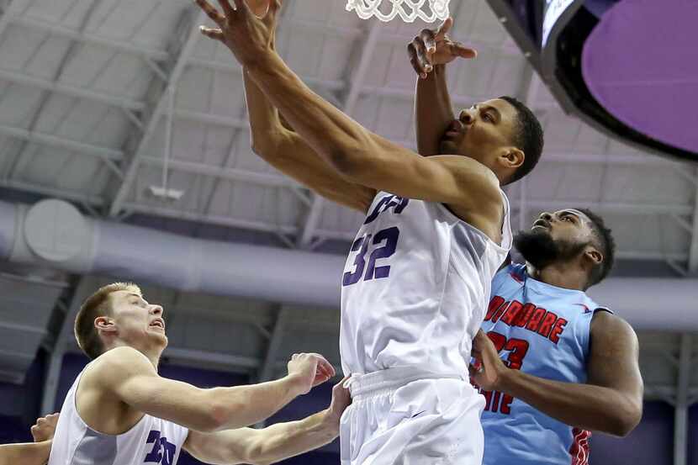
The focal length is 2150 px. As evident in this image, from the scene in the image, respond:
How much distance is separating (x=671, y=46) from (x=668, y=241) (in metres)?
30.3

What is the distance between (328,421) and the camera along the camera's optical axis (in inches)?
395

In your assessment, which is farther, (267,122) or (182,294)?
(182,294)

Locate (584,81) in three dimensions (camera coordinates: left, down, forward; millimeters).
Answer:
(-1811, -1160, 16531)

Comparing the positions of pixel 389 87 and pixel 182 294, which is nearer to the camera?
pixel 389 87

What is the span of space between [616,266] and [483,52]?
9.39m

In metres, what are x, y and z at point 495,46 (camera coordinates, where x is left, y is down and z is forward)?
(-2.53, -3.21, 37.03)

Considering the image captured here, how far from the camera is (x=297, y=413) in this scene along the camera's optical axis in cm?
4747

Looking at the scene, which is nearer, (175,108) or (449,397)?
(449,397)

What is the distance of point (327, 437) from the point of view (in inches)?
417

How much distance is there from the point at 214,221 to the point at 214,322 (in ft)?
14.0

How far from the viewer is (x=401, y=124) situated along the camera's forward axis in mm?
40156

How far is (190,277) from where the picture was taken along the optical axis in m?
39.2

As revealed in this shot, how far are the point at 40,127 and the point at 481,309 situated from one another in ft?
102

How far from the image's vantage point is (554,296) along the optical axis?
1157 centimetres

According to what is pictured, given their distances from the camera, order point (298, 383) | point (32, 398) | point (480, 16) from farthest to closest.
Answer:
point (32, 398) → point (480, 16) → point (298, 383)

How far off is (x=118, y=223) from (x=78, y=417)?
28179 mm

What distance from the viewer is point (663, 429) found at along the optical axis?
4787 cm

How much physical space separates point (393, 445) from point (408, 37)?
28693 mm

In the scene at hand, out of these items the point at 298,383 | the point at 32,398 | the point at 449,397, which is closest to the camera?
the point at 449,397

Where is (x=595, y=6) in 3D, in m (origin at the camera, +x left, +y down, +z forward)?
(-1.69, -1.55, 14.68)

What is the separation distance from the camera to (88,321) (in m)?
12.2

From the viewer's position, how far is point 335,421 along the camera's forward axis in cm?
954
